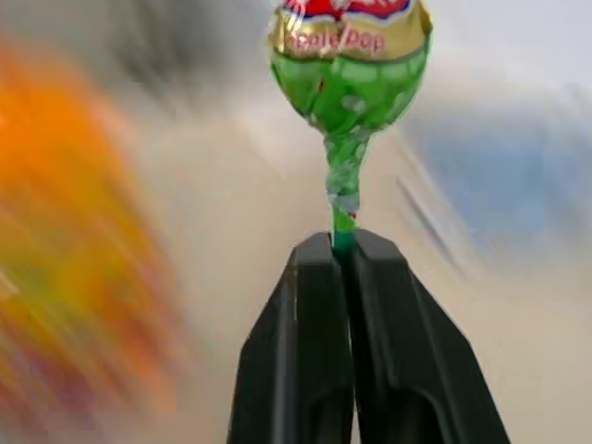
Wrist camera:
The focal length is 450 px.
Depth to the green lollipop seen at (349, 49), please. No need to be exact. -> 78 millimeters.
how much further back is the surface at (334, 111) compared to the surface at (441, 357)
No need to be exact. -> 22 millimeters.
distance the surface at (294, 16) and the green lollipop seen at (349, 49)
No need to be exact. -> 13 millimeters.
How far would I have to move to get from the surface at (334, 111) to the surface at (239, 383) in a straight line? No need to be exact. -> 49 millimeters.
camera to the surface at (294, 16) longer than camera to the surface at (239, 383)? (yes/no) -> Yes.
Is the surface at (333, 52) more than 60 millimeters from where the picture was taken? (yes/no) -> Yes.
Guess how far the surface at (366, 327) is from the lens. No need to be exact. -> 65 millimeters.
